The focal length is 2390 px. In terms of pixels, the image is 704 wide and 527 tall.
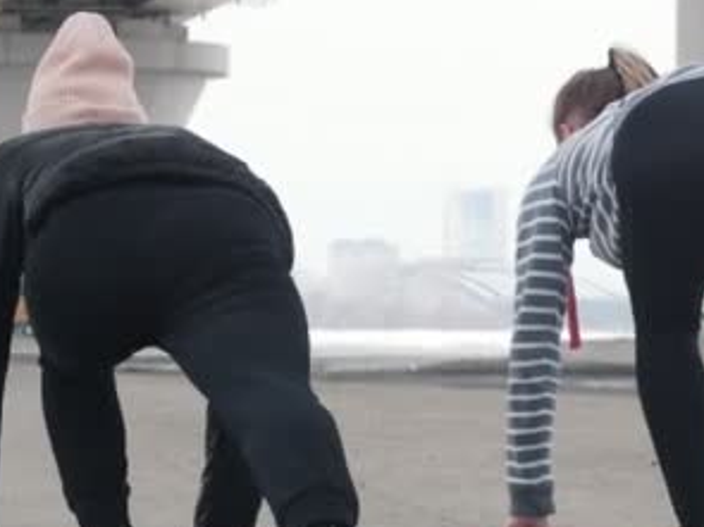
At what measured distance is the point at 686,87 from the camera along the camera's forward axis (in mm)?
5331

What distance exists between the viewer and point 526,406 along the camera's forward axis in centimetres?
564

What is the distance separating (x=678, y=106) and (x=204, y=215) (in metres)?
1.14

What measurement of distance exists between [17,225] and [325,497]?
3.67ft

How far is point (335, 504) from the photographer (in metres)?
4.43

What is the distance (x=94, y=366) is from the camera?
208 inches

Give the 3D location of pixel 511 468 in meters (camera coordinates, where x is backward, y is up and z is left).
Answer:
(-5.58, -0.48, -0.37)

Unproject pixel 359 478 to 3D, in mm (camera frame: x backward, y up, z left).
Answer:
(-10127, -908, -30)

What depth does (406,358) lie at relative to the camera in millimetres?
33427

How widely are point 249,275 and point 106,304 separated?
0.32m

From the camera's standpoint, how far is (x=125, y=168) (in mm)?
5017

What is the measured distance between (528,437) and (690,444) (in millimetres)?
445

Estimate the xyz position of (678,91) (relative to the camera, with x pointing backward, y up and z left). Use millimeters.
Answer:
(-5327, 384, -730)

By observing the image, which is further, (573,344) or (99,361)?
(573,344)

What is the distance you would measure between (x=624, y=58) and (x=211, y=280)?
1445mm

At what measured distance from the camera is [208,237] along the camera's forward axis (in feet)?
16.0

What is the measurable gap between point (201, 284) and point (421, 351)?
1424 inches

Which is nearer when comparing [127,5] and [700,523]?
[700,523]

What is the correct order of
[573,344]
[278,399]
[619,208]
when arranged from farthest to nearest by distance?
[573,344]
[619,208]
[278,399]

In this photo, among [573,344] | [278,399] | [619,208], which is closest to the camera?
[278,399]

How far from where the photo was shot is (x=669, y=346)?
5669 mm

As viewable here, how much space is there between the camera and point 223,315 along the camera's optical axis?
4.79 meters

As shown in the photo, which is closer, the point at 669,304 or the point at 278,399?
the point at 278,399
